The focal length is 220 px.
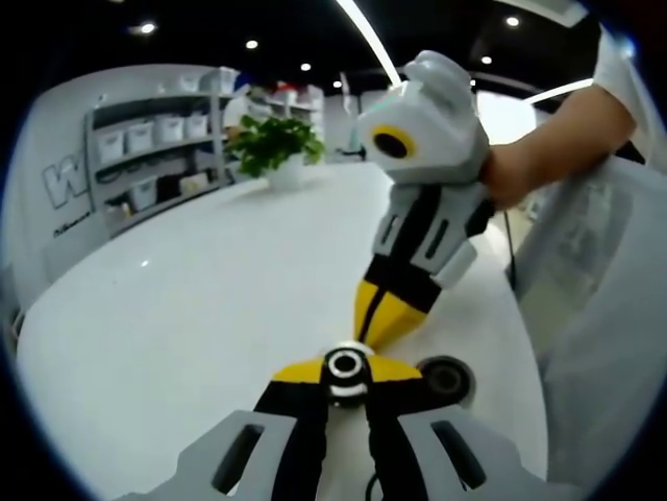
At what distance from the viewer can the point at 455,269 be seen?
0.377 feet

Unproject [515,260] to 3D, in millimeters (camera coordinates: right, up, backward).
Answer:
(219, -6, -215)

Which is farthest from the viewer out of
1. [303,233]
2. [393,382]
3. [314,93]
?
[314,93]

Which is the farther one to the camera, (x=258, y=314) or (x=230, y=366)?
(x=258, y=314)

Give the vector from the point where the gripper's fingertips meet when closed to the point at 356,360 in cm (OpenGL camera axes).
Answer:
(0.6, -0.3, -0.4)

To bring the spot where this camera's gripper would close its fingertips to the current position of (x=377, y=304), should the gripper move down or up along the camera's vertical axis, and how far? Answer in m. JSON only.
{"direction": "up", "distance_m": 0.027}

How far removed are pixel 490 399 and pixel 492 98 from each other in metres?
5.785

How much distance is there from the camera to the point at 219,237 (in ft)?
1.262

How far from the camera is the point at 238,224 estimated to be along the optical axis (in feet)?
1.456

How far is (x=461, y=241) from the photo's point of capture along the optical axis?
112mm

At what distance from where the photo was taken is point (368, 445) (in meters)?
0.087

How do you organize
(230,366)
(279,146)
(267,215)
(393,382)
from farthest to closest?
(279,146) → (267,215) → (230,366) → (393,382)

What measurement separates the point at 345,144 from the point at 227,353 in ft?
17.175

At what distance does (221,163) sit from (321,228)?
7.407 feet

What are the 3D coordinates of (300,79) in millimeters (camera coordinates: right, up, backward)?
(-811, 3551, -3391)

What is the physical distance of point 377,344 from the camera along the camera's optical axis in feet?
0.452

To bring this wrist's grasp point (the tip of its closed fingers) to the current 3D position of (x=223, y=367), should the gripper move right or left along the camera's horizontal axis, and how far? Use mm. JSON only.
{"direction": "left", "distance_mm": 92}

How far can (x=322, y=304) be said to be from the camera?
0.202m

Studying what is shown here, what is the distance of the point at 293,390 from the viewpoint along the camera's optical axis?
0.231ft

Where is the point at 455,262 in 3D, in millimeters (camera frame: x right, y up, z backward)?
(65, -4, -114)

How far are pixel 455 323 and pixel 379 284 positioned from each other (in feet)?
0.275

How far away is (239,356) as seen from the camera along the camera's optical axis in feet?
0.482

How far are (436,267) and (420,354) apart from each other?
0.069 meters

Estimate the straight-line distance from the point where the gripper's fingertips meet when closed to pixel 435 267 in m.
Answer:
0.072

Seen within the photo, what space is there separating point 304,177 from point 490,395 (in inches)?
41.81

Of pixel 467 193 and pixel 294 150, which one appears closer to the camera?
pixel 467 193

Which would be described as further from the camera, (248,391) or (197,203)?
(197,203)
